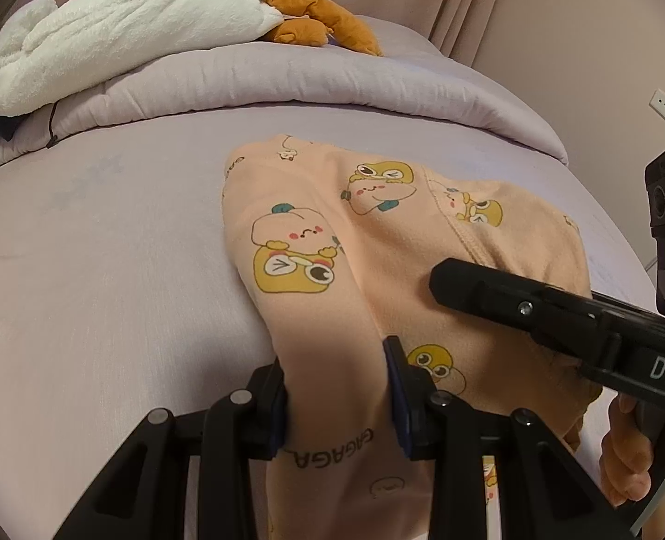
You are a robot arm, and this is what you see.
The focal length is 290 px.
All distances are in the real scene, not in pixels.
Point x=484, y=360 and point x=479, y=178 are 29.4 cm apart.
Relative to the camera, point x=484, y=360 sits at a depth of 9.5 cm.
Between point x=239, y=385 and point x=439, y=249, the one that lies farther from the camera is point x=239, y=385.
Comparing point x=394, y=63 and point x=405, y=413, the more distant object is point x=394, y=63.
